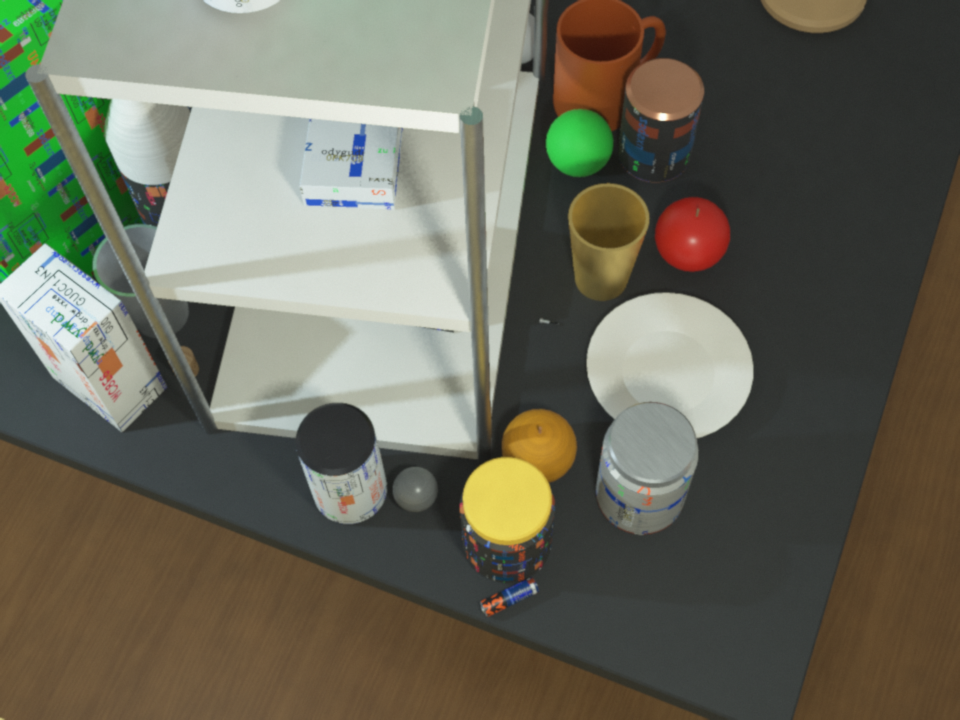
What's the range from the camera to the ball located at 415,489, in centimetres? Digits only.

114.5

Tell me the distance from the camera to the box located at 82,336. Report lengths in centimetres. Digits only.

107.7

From where this photo was taken, how far away is the can located at 342,462, in centimetres? Digits only.

106.7

Depth to the point at 876,219, please. Report lengths in centimetres. Digits only.

130.8

Report the depth value at the point at 34,100. Report lengths in centimetres. Digits only.

108.2

Camera-to-point at 27,505 range, in centimetres? Digits only.

213.4

Is it more than 52 cm from the camera to the point at 660,75? True or false?

True.

Where along the depth axis is the point at 124,159, counting from the camera, in centimetres? Digits only.

113.5

